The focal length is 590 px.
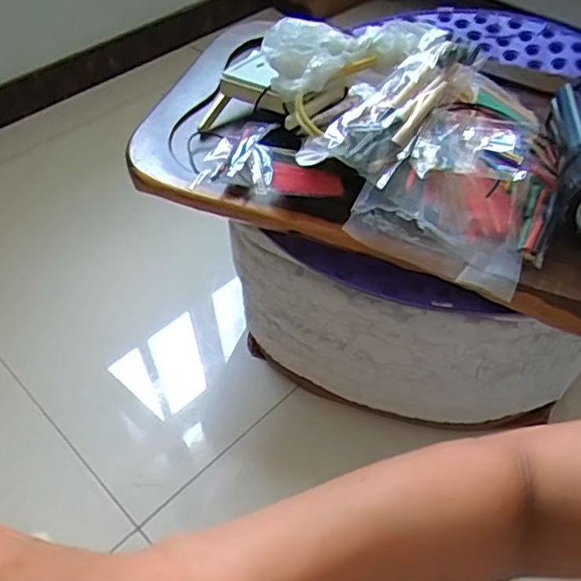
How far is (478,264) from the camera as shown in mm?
541

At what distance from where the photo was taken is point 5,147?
4.789ft

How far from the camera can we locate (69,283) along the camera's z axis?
6.108 feet

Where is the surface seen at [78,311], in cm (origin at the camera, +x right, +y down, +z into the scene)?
(-70.3, 6.9, 194.4)

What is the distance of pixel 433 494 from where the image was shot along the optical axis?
274 mm

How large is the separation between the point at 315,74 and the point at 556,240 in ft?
0.909

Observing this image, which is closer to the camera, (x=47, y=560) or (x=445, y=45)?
(x=47, y=560)

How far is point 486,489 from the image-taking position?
0.916 feet

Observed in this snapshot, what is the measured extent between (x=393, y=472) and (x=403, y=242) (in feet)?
0.971

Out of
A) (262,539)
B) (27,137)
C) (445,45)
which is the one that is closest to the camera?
(262,539)

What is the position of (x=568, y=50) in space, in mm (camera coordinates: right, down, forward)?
(398, -343, 841)

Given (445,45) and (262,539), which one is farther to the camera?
(445,45)

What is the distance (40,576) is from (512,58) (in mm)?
890

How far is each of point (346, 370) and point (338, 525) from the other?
1.580ft

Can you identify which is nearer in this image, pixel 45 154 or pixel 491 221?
pixel 491 221

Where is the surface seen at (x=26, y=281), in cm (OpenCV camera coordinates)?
(-80.4, -2.7, 178.8)

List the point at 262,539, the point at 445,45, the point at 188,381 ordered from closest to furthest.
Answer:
the point at 262,539, the point at 445,45, the point at 188,381

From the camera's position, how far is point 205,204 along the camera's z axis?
2.020ft

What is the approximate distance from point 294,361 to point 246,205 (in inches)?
10.05

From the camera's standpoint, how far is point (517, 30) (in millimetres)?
873

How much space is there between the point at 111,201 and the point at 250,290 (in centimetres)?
107.2

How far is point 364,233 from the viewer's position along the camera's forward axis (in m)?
0.557

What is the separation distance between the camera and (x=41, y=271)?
5.886ft
